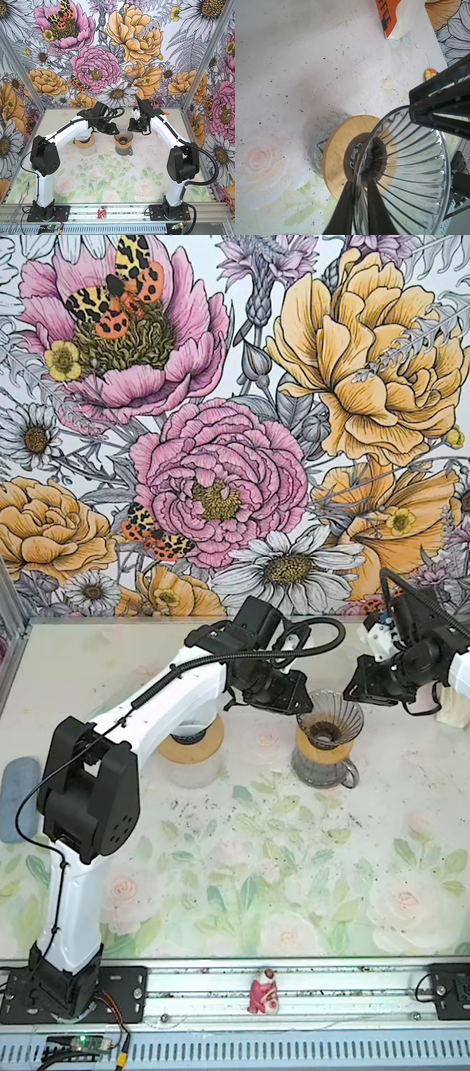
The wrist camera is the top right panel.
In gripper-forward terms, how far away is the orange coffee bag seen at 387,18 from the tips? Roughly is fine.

Roughly 30 centimetres ahead of the tips.

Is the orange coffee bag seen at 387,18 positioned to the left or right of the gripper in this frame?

The answer is right.

